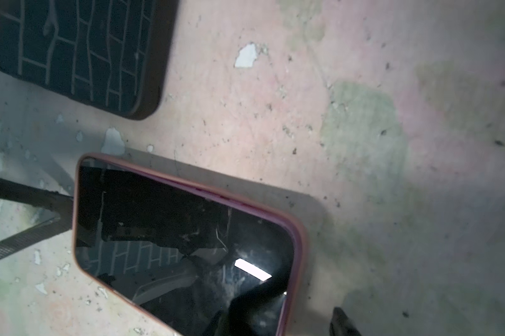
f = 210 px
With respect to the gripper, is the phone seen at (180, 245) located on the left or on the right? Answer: left
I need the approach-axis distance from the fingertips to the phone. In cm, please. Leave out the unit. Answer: 2.6
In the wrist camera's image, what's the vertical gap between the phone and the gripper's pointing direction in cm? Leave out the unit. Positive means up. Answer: 1.8
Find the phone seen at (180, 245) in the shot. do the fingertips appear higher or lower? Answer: lower
